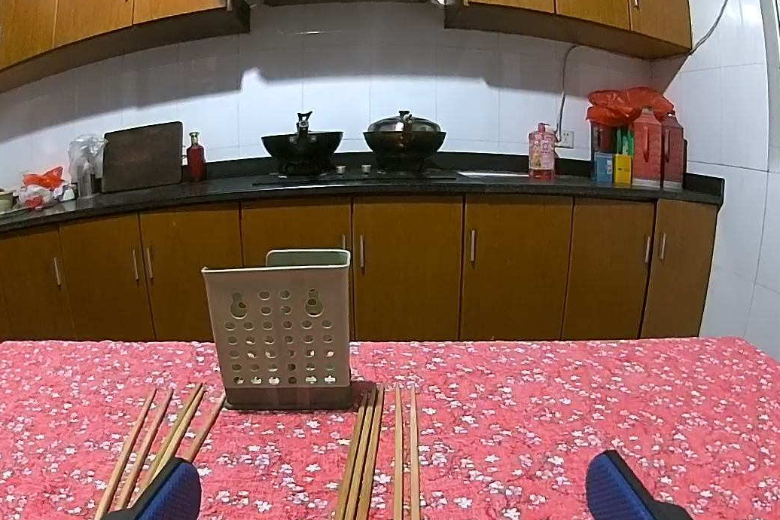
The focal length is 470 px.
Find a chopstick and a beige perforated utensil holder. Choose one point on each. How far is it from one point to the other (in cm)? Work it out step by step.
Chopstick: at (397, 473), depth ~ 35.1 cm
Beige perforated utensil holder: at (280, 320), depth ~ 41.4 cm
Gap across the image ~ 16.0 cm
Depth gap = 41.4 - 35.1 = 6.3 cm
Distance = sqrt(gap across the image**2 + depth gap**2) = sqrt(16.0**2 + 6.3**2) = 17.2 cm
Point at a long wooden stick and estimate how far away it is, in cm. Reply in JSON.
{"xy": [125, 453], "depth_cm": 34.4}
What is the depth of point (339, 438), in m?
0.405
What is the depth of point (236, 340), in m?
0.420
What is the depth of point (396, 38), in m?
1.823
